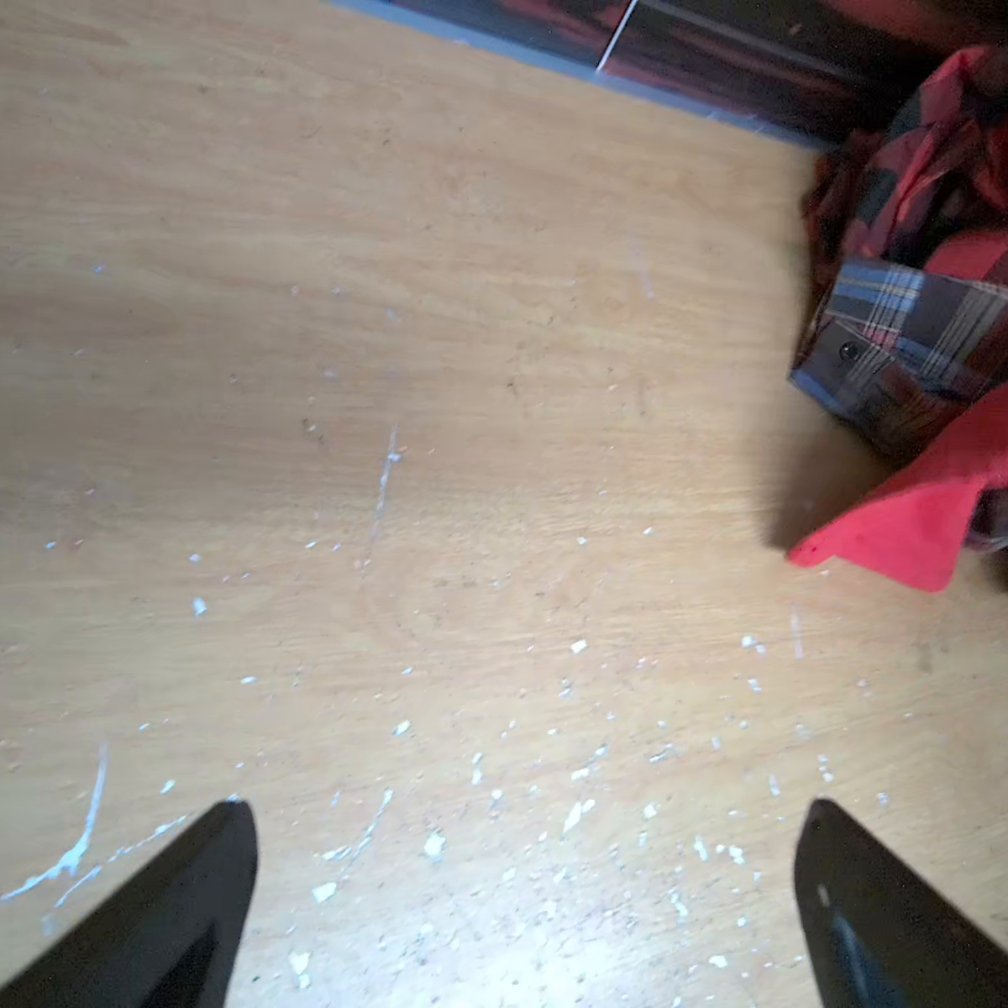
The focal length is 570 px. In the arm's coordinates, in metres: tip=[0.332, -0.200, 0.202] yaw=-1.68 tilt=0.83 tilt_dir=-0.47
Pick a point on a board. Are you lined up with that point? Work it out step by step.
Board: pixel (297, 350)
Where the gripper would land if lowered straight down: (349, 742)
Offset right in the image ≈ -0.042 m
Offset up in the image ≈ 0.182 m
Image right, in the arm's axes = (cos(yaw), sin(yaw)) = (cos(-1.68), sin(-1.68)) = (-0.109, -0.994)
Image up, in the arm's axes = (-sin(yaw), cos(yaw)) = (0.994, -0.109)
Move = offset right × image right + offset up × image up = -0.042 × (-0.109, -0.994) + 0.182 × (0.994, -0.109) = (0.185, 0.022) m
Target = tip + move = (0.332, -0.200) + (0.185, 0.022) = (0.517, -0.178) m
Distance to move = √(0.185² + 0.022²) = 0.186 m
Lined up (within 0.02 m)? 0.186 ≥ 0.02, so no
